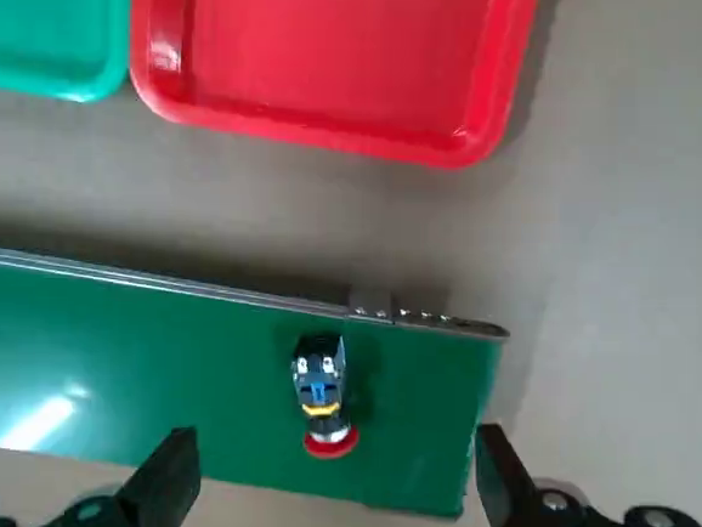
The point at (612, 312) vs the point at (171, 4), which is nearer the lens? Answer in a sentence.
Between the point at (612, 312) and the point at (171, 4), the one closer to the camera is the point at (171, 4).

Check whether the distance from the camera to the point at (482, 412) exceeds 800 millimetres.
no

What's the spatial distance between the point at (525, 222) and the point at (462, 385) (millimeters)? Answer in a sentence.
Measured in 3D, the distance from the point at (525, 222) to the point at (462, 385) is 138 millimetres.

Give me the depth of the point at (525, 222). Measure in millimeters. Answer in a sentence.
The point at (525, 222) has a depth from the camera of 368 millimetres.

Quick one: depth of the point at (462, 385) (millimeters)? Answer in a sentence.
The depth at the point at (462, 385) is 333 millimetres.

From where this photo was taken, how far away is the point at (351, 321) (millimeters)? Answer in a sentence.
The point at (351, 321) has a depth from the camera of 327 millimetres.

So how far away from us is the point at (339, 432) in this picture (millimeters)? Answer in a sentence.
The estimated depth of the point at (339, 432) from the camera is 319 millimetres.

